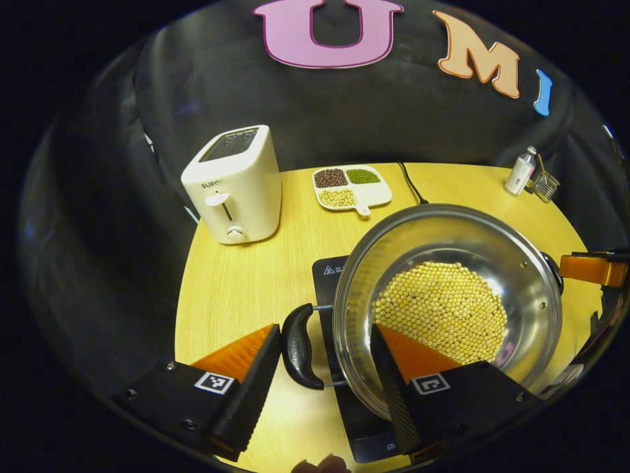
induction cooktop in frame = Y.
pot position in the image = (449, 309)
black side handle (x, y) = (300, 347)
